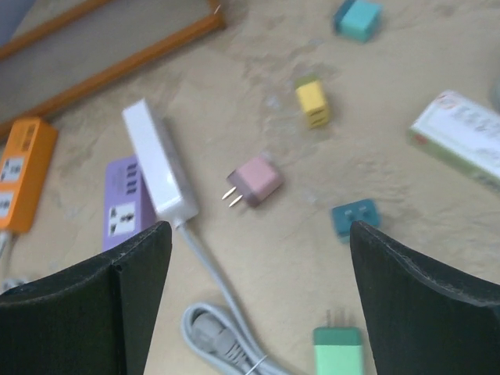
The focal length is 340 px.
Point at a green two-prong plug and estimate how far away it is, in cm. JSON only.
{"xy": [337, 340], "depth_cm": 29.1}
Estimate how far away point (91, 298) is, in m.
0.080
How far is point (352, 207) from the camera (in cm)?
30.8
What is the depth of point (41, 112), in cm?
48.6
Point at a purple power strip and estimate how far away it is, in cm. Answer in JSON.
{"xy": [130, 216], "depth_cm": 37.9}
